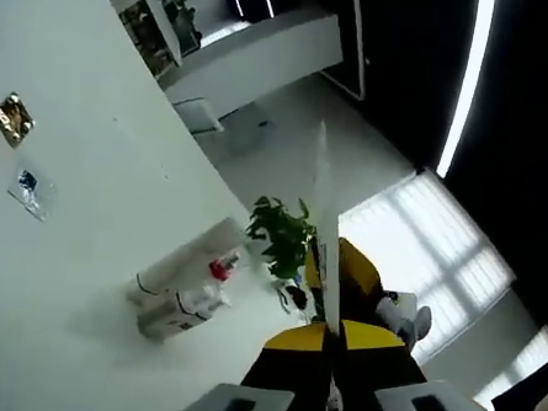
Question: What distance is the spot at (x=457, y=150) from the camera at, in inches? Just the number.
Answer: 77.5

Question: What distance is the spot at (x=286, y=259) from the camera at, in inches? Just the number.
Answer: 43.9

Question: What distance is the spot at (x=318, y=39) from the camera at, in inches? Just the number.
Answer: 107.0

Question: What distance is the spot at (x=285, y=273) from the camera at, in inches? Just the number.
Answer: 46.7

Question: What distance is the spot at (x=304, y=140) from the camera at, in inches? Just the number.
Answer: 131.8

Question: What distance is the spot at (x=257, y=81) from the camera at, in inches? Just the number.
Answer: 116.1

